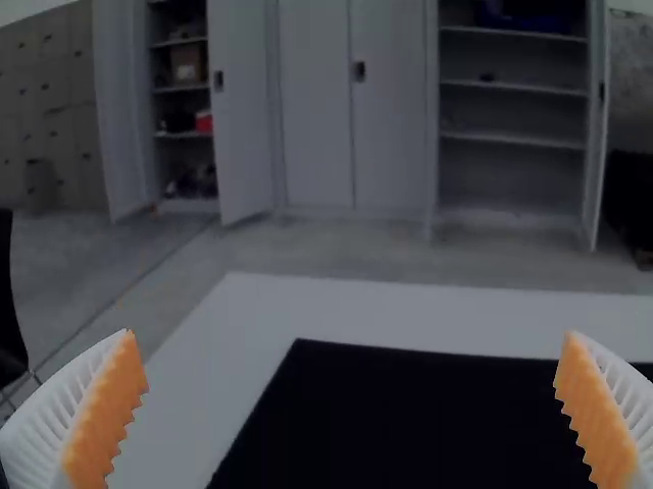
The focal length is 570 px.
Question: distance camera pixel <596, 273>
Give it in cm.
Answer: ~278.7 centimetres.

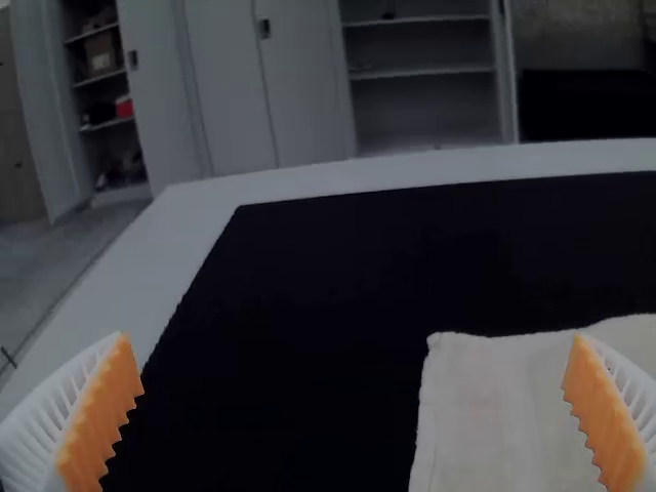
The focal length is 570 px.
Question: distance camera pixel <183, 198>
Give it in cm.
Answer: ~103.1 centimetres.

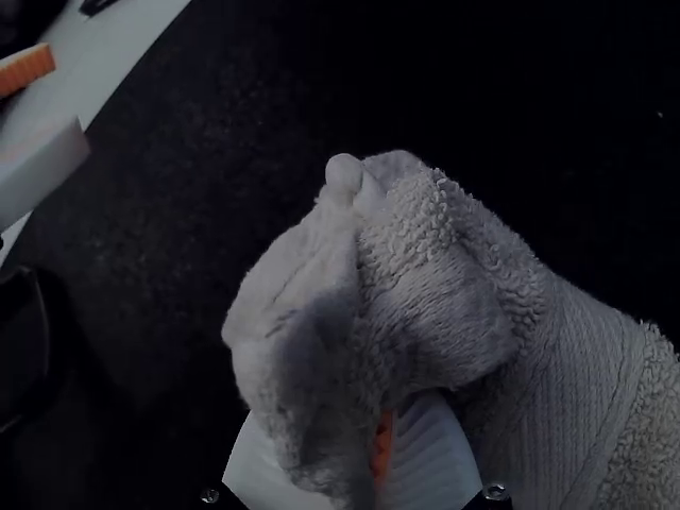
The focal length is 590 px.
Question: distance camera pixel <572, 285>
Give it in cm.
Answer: ~16.3 centimetres.

